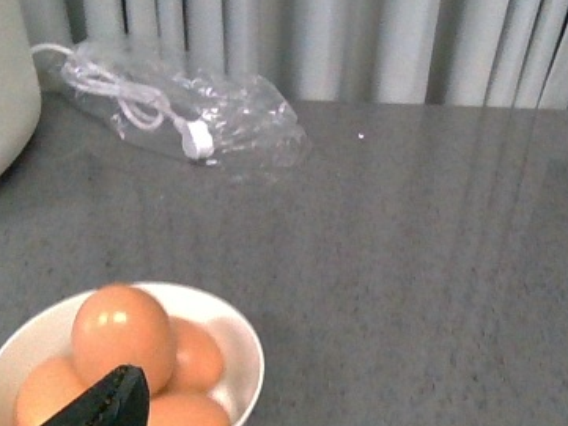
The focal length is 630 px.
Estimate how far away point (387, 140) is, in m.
0.609
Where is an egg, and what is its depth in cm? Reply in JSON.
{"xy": [121, 323], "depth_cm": 25.6}
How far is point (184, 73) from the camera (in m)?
0.577
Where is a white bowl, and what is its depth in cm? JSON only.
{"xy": [44, 337], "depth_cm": 29.5}
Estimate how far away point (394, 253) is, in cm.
45.3
